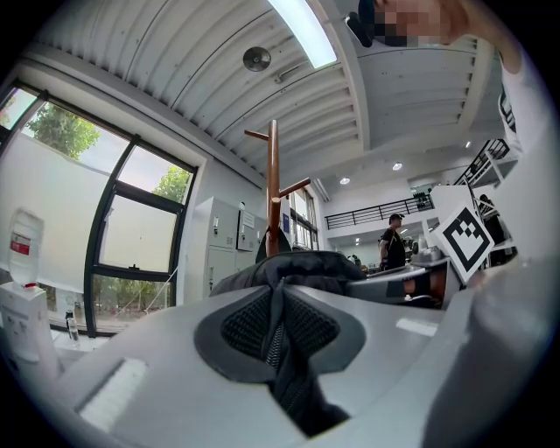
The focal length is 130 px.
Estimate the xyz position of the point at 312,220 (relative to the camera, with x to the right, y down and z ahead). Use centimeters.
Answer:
(185.1, -6.3, 679.5)

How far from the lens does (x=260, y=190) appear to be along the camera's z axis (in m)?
2.67

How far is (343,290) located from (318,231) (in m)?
7.14

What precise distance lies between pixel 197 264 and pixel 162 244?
726 mm

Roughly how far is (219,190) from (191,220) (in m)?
0.66

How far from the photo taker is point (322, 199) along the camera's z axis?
7437 mm

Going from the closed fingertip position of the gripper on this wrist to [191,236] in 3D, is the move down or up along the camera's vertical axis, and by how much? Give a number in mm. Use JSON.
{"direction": "down", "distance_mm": 97}

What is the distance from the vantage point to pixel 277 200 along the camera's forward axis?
208 mm

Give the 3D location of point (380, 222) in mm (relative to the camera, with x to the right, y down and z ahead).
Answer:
(5622, 32, 6176)

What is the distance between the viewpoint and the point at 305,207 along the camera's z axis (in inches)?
240.68

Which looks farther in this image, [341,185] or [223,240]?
[341,185]

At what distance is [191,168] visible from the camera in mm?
1702

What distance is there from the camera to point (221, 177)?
1874 millimetres

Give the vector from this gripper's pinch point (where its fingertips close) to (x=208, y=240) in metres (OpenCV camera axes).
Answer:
(-0.589, 0.099, 0.924)

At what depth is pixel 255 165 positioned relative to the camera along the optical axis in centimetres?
233.0

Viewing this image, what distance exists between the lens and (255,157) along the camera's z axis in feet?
7.02

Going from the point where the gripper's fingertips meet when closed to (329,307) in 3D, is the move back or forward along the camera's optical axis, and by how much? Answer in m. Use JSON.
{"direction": "back", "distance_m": 0.046}

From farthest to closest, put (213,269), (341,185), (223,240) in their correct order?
(341,185), (223,240), (213,269)

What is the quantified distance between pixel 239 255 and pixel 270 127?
117.3 cm

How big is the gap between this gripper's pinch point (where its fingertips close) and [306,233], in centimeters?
581.8

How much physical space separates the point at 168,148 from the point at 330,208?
305.55 inches

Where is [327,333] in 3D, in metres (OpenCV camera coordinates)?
(0.028, 0.062, 0.057)

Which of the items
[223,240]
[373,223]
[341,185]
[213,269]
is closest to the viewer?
[213,269]

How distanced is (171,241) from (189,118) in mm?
1603

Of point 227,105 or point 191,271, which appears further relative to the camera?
point 227,105

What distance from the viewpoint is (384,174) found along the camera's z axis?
5.74 metres
